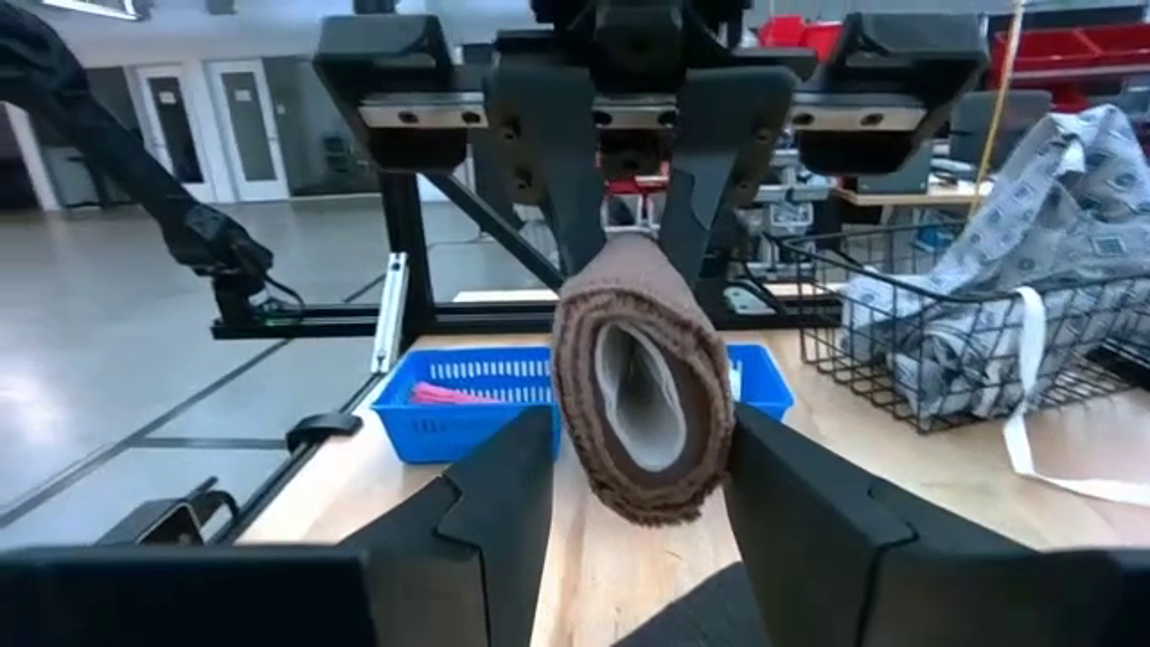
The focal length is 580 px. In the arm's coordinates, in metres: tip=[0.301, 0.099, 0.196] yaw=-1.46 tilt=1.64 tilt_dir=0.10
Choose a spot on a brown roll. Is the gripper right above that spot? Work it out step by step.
Brown roll: at (640, 351)
Where the gripper would land: (633, 426)
Gap right in the picture ≈ 0.001 m
Gap up in the picture ≈ -0.011 m (measured in the arm's xy plane; from this camera angle, the point appears above the landing spot)
Picture right, in the arm's axes = (cos(yaw), sin(yaw)) = (cos(-1.46), sin(-1.46)) = (0.111, -0.994)
Picture up, in the arm's axes = (-sin(yaw), cos(yaw)) = (0.994, 0.111)
Move = gap right × picture right + gap up × picture up = 0.001 × (0.111, -0.994) + (-0.011) × (0.994, 0.111) = (-0.011, -0.002) m
Target = tip + move = (0.301, 0.099) + (-0.011, -0.002) = (0.290, 0.097) m
Distance to move = √((-0.011)² + (-0.002)²) = 0.011 m
Lined up (within 0.02 m)? 0.011 < 0.02, so yes
